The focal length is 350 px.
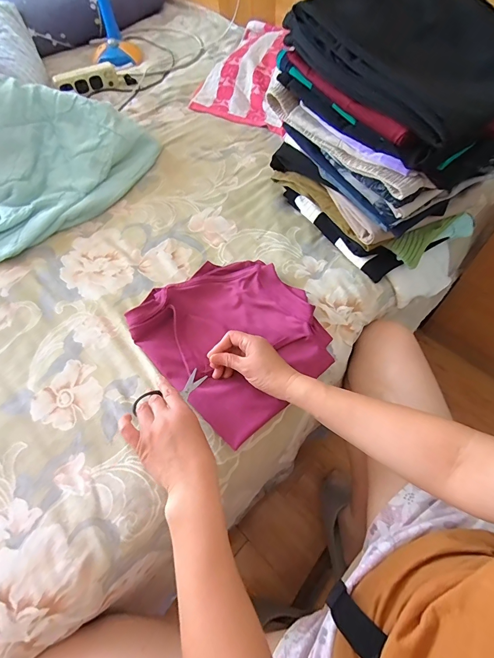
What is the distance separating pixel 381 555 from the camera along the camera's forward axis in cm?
43.3

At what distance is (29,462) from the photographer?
1.612 feet

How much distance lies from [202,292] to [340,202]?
29.3 centimetres

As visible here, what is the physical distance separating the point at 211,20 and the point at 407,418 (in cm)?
139.9

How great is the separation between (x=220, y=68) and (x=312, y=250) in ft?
2.279

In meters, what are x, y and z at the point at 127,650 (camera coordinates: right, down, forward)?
(-0.145, 0.390, 0.419)

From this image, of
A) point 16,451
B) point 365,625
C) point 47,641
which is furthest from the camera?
point 16,451

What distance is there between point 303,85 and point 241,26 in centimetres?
83.4

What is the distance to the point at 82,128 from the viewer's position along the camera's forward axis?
2.482 feet

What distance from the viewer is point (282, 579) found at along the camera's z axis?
787 mm

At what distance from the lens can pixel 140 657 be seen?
42.0cm

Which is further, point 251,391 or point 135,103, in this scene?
point 135,103

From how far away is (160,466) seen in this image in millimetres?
388

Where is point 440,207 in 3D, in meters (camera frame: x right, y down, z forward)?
(0.310, -0.195, 0.553)

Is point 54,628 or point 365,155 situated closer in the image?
point 54,628

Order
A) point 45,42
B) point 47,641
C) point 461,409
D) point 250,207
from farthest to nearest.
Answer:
point 45,42
point 461,409
point 250,207
point 47,641

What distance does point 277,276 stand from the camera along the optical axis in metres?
0.614

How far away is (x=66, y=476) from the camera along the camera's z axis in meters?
0.479

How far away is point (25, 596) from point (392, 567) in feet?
1.412

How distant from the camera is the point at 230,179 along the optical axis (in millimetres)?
784

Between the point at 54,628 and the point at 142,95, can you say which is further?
the point at 142,95

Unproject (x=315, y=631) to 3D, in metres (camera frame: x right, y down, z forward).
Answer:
(0.088, 0.387, 0.443)

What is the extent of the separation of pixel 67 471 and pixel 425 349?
98.1 cm
